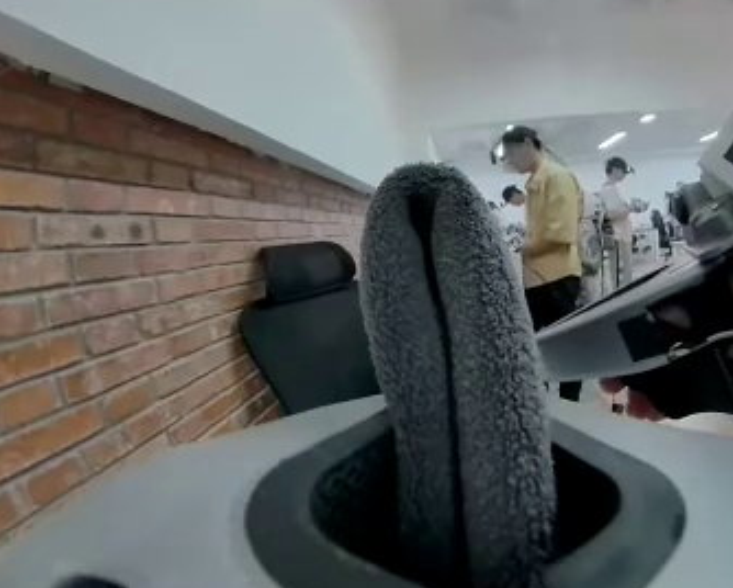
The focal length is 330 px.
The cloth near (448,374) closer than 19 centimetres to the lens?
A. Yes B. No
A
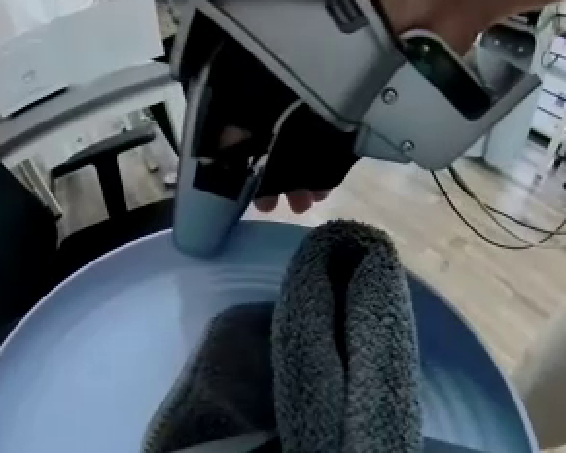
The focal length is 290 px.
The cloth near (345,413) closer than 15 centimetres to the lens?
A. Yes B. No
A
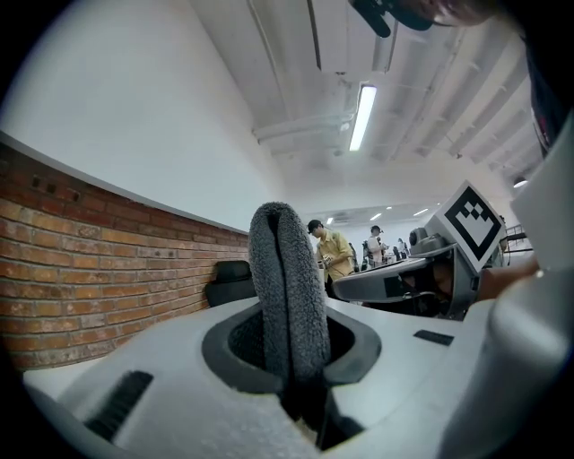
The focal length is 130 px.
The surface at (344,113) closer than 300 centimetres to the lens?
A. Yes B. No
A
